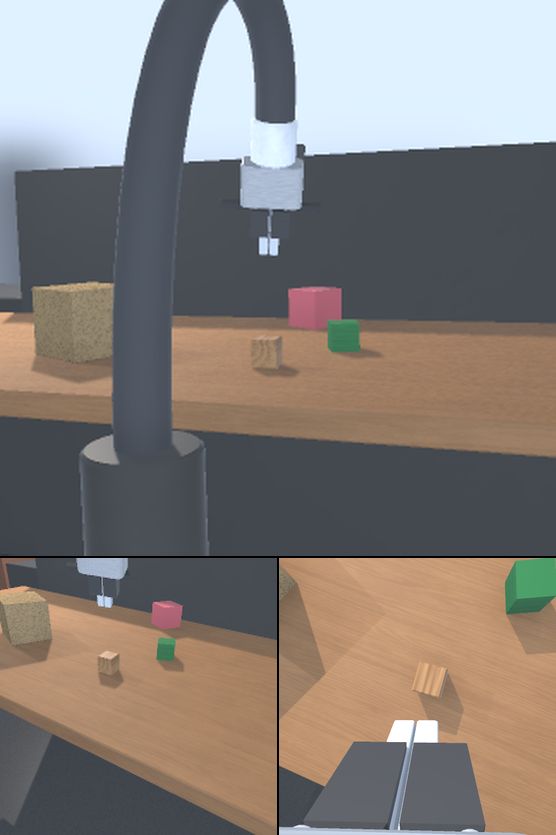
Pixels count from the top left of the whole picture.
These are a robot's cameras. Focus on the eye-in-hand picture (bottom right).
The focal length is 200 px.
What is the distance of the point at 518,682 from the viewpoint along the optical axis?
8.85 inches

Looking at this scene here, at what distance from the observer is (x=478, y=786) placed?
0.769ft

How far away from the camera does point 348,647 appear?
0.259 m

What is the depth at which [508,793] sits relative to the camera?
0.750 ft

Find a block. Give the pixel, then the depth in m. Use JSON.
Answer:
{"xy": [430, 680], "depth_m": 0.207}

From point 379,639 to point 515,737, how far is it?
8.16 inches

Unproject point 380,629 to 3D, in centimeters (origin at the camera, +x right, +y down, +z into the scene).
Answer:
(-4.7, -8.5, 25.2)

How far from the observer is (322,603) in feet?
0.868

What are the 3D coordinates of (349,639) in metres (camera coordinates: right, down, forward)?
(-0.088, -0.074, 0.259)

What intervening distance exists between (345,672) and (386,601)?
104 millimetres

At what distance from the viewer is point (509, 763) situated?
8.97 inches

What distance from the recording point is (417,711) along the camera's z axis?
0.246m

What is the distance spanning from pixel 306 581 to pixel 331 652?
0.325 feet

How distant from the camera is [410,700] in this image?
0.810 ft

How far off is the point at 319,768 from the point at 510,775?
0.802 feet
